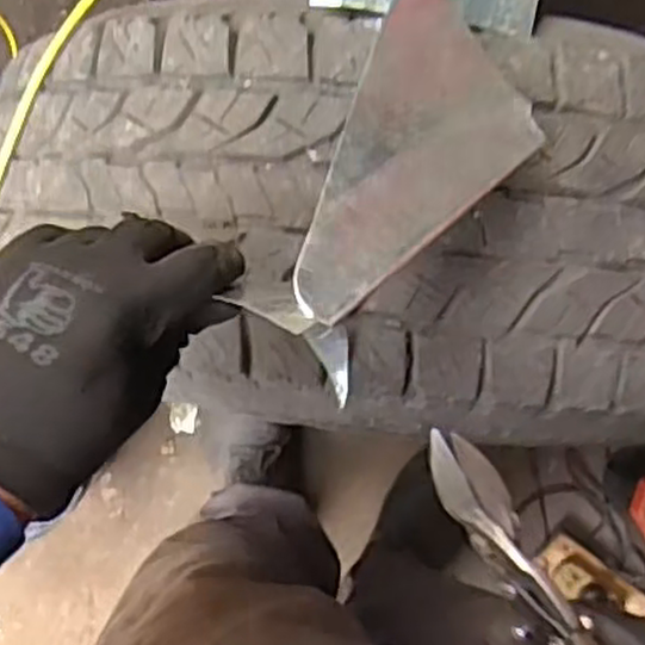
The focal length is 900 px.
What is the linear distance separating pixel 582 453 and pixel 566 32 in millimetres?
814

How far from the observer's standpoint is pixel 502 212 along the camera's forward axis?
507 mm

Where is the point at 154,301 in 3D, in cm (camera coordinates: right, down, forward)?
(-6.9, -0.9, 36.8)

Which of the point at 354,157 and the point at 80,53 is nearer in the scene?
the point at 354,157

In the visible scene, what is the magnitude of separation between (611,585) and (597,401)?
31.08 inches

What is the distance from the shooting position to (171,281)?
0.374 metres

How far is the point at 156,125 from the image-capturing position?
0.546 m

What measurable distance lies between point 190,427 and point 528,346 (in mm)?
791

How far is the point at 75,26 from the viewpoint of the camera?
0.601 m

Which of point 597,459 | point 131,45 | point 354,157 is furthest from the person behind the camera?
point 597,459

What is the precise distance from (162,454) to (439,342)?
2.647ft

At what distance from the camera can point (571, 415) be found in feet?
1.811

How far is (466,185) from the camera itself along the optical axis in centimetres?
43.1

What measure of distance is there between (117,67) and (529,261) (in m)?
0.281

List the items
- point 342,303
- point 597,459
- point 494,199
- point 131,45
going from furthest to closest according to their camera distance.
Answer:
point 597,459 > point 131,45 > point 494,199 > point 342,303

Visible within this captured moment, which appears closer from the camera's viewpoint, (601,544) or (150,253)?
(150,253)

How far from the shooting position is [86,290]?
1.157ft

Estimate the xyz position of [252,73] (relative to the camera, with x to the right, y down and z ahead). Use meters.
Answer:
(-0.041, -0.144, 0.526)

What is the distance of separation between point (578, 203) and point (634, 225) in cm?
4.1

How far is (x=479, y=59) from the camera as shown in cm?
48.0

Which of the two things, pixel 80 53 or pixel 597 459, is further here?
pixel 597 459

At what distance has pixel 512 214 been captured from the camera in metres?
0.508

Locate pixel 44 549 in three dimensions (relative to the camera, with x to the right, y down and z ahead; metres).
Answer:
(-0.386, 0.315, 1.243)
